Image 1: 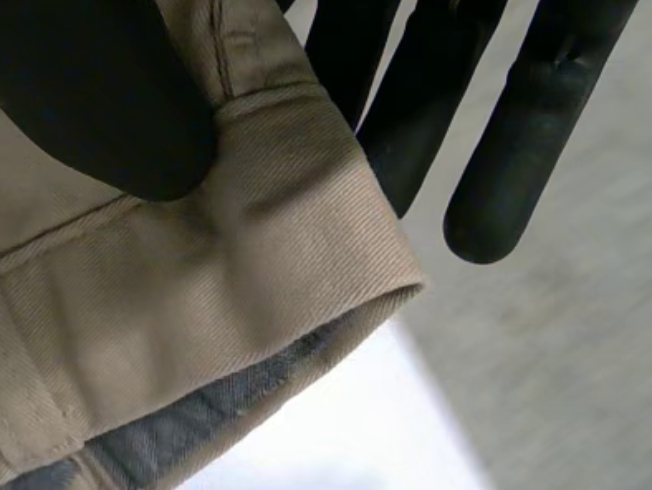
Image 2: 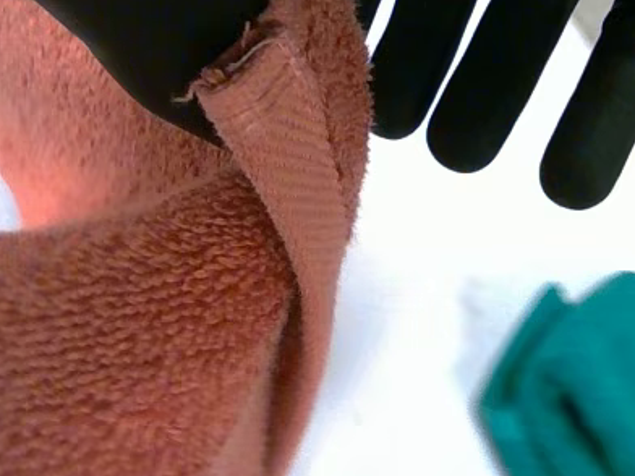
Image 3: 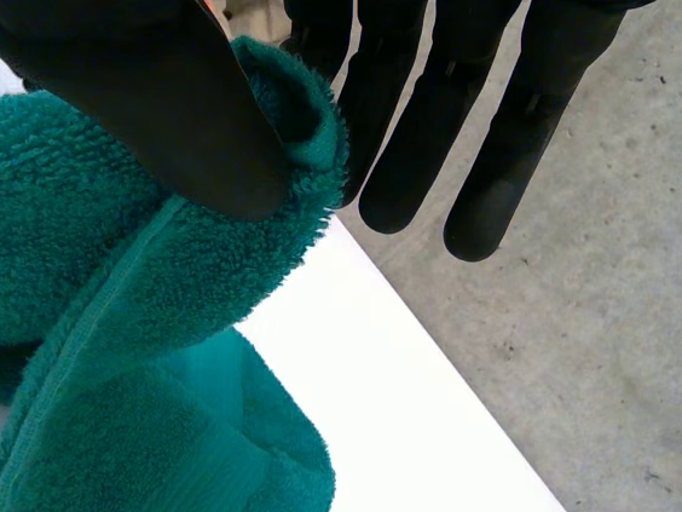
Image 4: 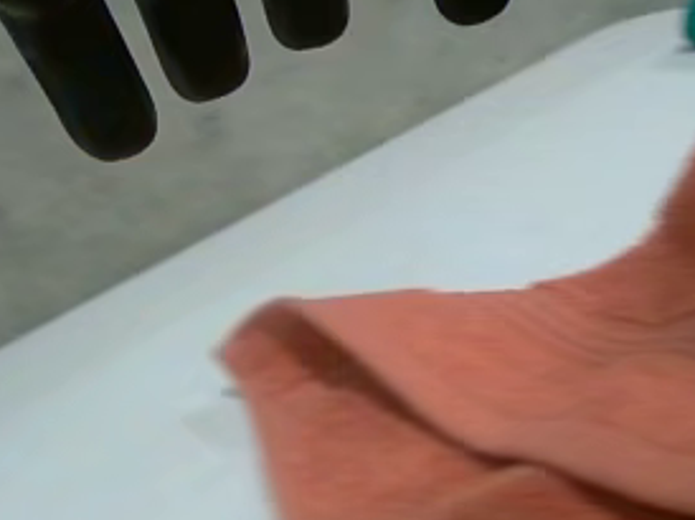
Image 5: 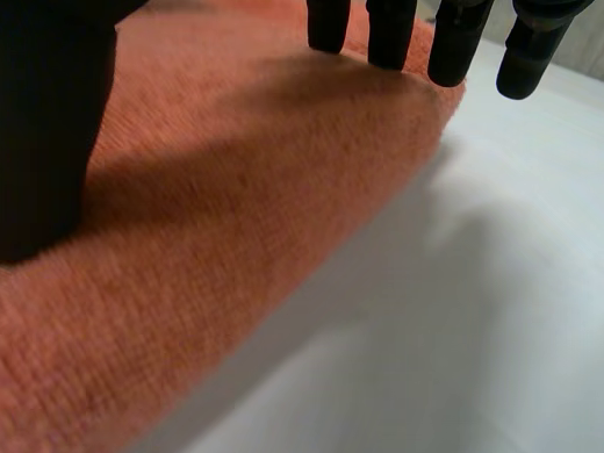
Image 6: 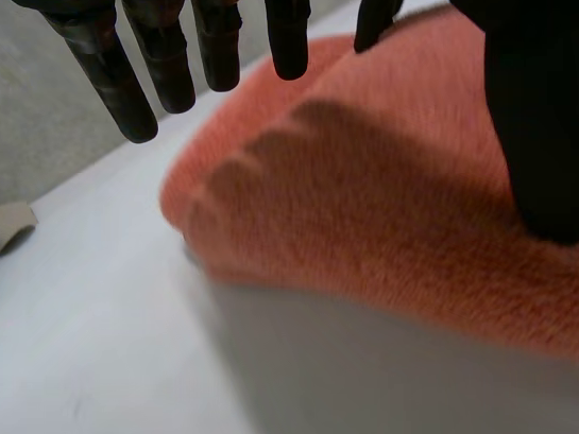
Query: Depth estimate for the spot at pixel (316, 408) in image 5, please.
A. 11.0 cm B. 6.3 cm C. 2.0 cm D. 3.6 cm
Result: A
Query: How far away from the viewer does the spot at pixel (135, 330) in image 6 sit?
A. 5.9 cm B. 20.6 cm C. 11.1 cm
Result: B
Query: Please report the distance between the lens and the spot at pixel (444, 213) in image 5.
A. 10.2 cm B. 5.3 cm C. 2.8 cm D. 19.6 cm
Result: D
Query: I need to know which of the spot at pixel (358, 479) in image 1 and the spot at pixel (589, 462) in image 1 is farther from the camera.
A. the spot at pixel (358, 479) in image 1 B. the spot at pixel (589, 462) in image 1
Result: B
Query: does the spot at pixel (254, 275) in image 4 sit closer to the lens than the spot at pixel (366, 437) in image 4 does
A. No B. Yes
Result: A
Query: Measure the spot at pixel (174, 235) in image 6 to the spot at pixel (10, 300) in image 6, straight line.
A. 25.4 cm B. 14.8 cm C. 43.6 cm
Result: B
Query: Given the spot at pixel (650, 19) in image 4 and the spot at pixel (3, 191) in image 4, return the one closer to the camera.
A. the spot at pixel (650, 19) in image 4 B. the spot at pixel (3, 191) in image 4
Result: B
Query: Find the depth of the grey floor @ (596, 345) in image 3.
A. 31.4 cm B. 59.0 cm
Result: B
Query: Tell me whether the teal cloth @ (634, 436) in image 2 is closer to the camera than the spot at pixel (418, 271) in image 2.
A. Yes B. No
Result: A
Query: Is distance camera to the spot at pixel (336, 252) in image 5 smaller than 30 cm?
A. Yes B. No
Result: A
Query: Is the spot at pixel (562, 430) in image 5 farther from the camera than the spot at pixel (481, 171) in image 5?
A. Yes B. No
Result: B
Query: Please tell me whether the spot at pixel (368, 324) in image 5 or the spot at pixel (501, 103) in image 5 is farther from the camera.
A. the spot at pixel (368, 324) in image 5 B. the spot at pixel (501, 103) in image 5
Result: B
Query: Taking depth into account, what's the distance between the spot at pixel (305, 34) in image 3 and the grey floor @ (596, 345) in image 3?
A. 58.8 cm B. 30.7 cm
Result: A
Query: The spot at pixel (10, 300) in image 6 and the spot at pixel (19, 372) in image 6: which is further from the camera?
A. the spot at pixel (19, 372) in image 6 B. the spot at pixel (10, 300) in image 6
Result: B
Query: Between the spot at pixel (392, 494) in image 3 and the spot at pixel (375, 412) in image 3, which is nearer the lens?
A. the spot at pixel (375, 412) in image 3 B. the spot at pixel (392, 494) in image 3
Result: B
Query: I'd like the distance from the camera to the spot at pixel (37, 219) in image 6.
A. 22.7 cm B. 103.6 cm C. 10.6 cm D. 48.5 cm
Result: D
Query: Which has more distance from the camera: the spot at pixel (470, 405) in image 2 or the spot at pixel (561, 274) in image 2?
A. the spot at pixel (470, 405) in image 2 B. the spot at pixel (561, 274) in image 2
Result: B
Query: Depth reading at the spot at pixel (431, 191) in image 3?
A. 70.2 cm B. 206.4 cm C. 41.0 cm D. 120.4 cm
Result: A
